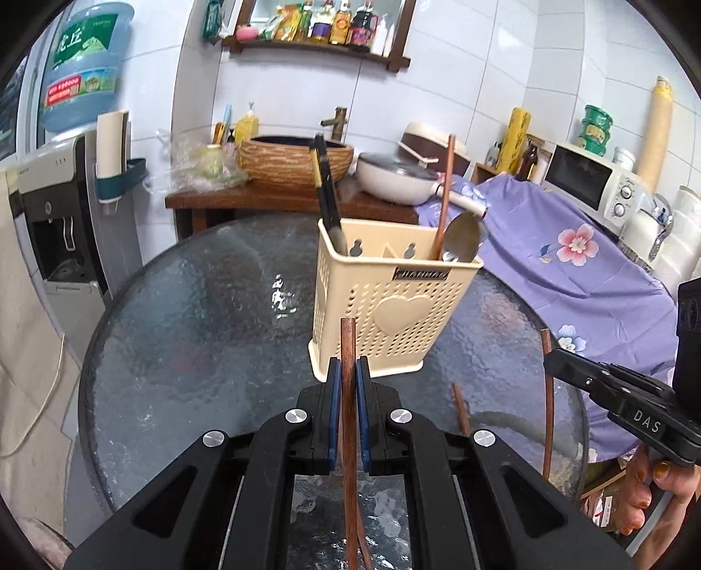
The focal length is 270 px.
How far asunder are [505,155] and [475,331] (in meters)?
1.097

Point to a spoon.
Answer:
(459,239)

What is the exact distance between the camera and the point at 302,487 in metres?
0.186

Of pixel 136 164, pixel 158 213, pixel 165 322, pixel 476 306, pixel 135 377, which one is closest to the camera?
pixel 135 377

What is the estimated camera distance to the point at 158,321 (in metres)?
0.291

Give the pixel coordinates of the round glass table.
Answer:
[184, 334]

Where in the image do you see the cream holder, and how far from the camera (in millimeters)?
(384, 308), 225 millimeters

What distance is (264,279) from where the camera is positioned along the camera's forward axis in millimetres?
409

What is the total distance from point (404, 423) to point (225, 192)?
809 mm

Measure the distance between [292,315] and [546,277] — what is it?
77.1 centimetres

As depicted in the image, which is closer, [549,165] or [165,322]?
[165,322]

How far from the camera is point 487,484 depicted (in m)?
0.046

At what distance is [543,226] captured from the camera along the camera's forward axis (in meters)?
0.790

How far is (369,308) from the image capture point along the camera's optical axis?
0.730 feet

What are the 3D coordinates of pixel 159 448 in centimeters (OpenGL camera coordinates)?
(-17.8, -14.3, -17.3)

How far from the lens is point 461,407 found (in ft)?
0.908

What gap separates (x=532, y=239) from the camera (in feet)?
2.578

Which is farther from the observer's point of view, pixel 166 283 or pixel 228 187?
pixel 228 187

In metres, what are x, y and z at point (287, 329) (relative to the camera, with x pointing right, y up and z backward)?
(-0.079, -0.045, -0.334)

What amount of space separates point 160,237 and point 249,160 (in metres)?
0.418
